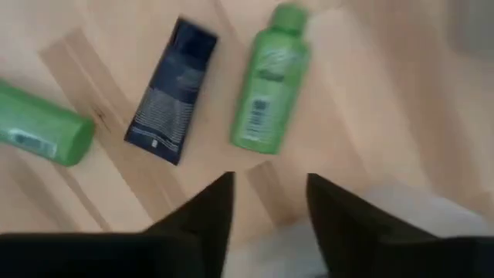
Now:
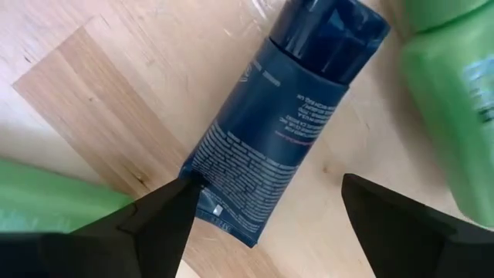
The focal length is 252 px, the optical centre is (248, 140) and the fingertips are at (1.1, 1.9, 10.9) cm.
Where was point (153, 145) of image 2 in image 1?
[109, 95]
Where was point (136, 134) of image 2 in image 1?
[100, 88]
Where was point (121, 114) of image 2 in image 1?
[93, 76]
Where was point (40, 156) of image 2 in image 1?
[43, 93]
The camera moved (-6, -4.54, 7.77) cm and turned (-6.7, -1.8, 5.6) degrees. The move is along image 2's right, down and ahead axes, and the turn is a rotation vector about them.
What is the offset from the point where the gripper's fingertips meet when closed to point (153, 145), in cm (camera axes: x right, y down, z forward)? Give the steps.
Match in image 1: (109, 95)
Lens distortion: small
Corrected for the turn = (109, 95) rotated by (6.7, 1.8, -5.6) degrees = (111, 79)
Disparity in y = 79 - 145 = -66 px
Pixels from centre = 79 - 140 = -61 px
Depth = (focal length * move down - pixels from centre * move ahead) / disparity = (252 * (-4.54) - (-61) * 7.77) / (-66) = (-1144.08 - (-473.97)) / (-66) = -670.11 / (-66) = 10.2 cm
Right of the camera = (x - centre x) * depth / focal length = (153 - 248) * 10.2 / 252 = -3.8 cm
Down from the camera = (y - centre y) * depth / focal length = (145 - 140) * 10.2 / 252 = 0.2 cm
From the fingertips = (right, down, depth) - fingertips = (-3.8, 0.2, 10.2) - (1.1, 1.9, 10.9) = (-4.9, -1.7, -0.7) cm
Would closing now pinch that exact spot? no
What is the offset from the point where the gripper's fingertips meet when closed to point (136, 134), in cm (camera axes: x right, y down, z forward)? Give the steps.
Match in image 1: (100, 88)
Lens distortion: small
Corrected for the turn = (100, 88) rotated by (6.7, 1.8, -5.6) degrees = (101, 72)
Disparity in y = 72 - 134 = -62 px
Pixels from centre = 72 - 140 = -68 px
Depth = (focal length * move down - pixels from centre * move ahead) / disparity = (252 * (-4.54) - (-68) * 7.77) / (-62) = (-1144.08 - (-528.36)) / (-62) = -615.72 / (-62) = 9.9 cm
Right of the camera = (x - centre x) * depth / focal length = (136 - 248) * 9.9 / 252 = -4.4 cm
Down from the camera = (y - centre y) * depth / focal length = (134 - 140) * 9.9 / 252 = -0.2 cm
From the fingertips = (right, down, depth) - fingertips = (-4.4, -0.2, 9.9) - (1.1, 1.9, 10.9) = (-5.5, -2.1, -1.0) cm
Would closing now pinch that exact spot? no
